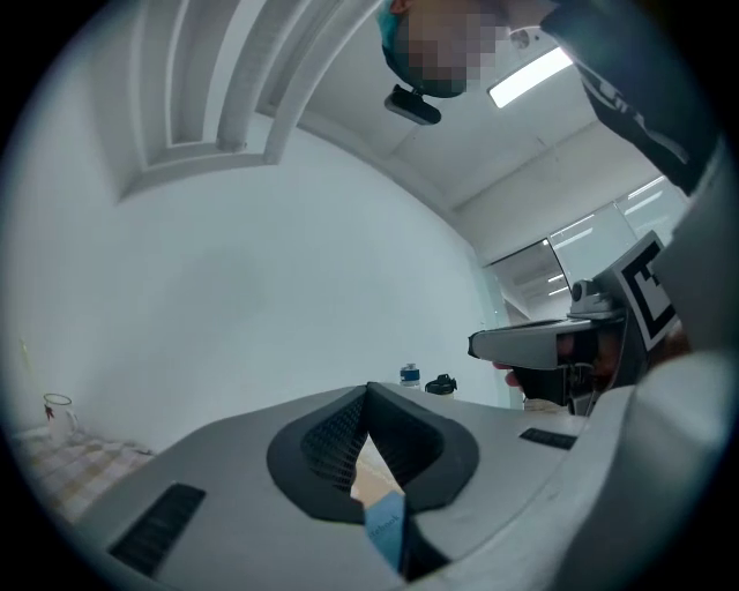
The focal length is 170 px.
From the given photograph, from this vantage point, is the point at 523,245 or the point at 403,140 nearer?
the point at 403,140

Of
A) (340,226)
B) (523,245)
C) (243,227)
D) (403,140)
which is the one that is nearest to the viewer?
(243,227)

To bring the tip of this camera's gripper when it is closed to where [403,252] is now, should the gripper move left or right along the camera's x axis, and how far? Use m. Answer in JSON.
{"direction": "right", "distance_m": 0.190}

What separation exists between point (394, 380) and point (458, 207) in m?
2.862

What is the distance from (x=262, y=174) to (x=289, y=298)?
1.837ft

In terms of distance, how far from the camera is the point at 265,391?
0.381 m

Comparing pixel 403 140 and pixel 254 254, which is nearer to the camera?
pixel 254 254

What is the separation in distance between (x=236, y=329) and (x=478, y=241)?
282.8cm

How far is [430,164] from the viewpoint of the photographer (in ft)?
6.053

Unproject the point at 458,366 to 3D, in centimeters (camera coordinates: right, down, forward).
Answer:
(53.7, 43.6, 91.9)

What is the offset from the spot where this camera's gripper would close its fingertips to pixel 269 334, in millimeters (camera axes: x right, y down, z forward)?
(-285, 61, 330)

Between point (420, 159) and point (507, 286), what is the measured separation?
2.749m

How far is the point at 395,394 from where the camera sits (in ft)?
0.278

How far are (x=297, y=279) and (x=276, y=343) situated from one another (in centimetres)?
21.1

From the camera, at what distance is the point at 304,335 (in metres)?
0.499

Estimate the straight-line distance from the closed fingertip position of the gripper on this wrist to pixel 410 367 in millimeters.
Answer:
530

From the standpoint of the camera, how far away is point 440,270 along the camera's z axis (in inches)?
45.77

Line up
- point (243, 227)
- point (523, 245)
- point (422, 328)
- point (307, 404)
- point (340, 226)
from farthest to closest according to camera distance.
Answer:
point (523, 245), point (422, 328), point (340, 226), point (243, 227), point (307, 404)

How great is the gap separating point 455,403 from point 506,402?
188.5cm

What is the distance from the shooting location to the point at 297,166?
2.332ft

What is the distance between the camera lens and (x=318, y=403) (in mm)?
75

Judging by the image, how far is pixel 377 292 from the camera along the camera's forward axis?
0.732 m

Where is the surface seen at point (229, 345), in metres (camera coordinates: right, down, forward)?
(-0.361, 0.136, 0.368)

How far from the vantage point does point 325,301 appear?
57.6cm

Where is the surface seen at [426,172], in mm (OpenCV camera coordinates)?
(764, -1601, 1953)

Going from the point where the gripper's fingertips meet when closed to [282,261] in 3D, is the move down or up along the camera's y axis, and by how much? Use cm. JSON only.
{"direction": "up", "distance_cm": 15.9}

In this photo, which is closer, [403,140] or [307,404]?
[307,404]
